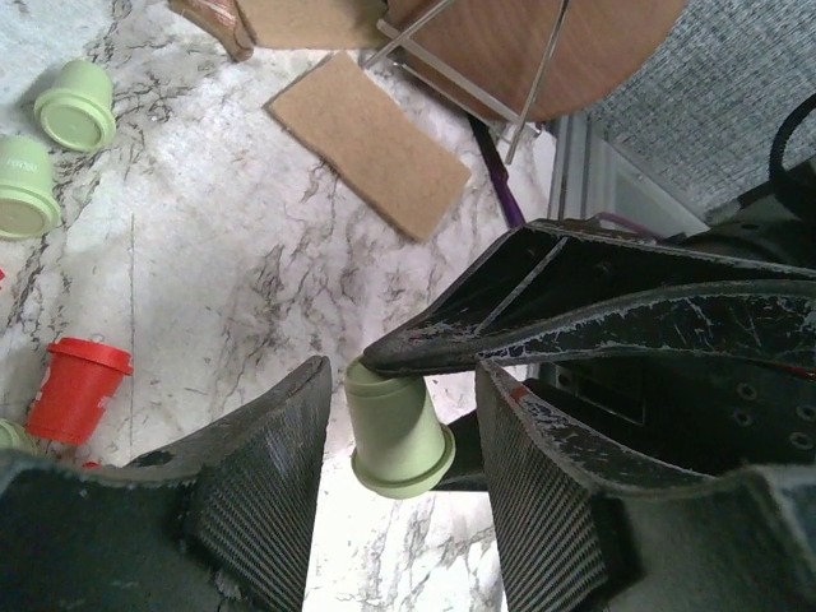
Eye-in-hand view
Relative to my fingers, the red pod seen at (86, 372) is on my left.
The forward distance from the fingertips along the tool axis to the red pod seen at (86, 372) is 3.5 cm.
